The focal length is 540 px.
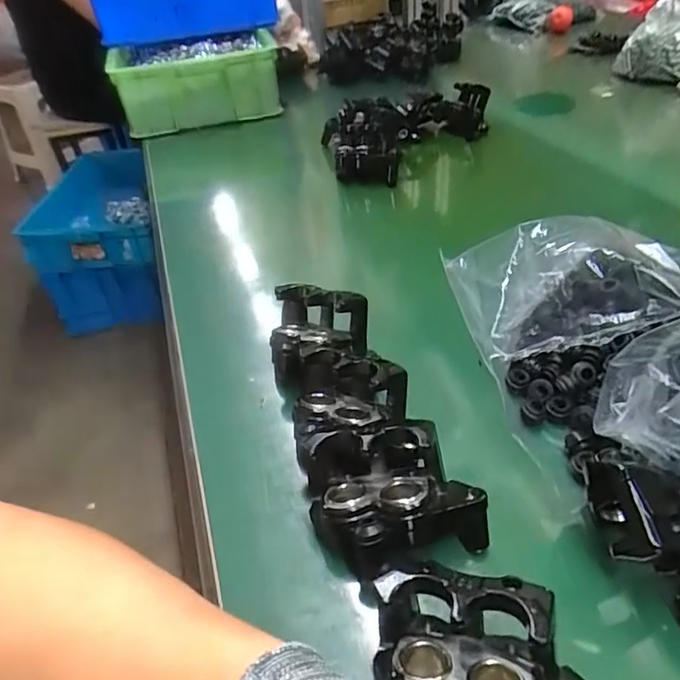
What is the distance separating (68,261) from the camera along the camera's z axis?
1542 mm

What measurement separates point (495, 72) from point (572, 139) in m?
0.388

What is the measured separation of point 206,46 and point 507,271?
3.076ft

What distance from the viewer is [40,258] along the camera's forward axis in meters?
1.537

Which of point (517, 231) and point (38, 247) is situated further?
point (38, 247)

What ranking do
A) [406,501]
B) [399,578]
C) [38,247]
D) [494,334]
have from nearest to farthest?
1. [399,578]
2. [406,501]
3. [494,334]
4. [38,247]

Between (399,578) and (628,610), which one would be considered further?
(628,610)

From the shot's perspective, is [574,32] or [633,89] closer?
[633,89]

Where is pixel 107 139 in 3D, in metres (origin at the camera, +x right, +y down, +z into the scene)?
(-0.770, -0.665, 1.793)

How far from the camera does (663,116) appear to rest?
0.914 meters

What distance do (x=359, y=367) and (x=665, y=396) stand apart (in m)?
0.185

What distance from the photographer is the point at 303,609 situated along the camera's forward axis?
305 mm

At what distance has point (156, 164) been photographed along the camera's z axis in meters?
1.007

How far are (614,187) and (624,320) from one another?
82.1 cm

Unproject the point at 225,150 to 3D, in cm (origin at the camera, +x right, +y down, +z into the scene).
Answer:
(-21.3, -35.2, 100.8)

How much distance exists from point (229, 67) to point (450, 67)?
485 millimetres

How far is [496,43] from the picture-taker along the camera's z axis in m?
1.243

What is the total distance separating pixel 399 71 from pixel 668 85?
0.468m

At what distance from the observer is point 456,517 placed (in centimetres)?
30.8

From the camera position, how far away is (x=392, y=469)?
1.118 ft

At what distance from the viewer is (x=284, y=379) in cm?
42.8

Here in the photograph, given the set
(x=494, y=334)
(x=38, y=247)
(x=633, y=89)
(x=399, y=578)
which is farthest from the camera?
(x=38, y=247)

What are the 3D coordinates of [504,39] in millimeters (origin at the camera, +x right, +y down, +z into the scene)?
(382, -699, 1260)
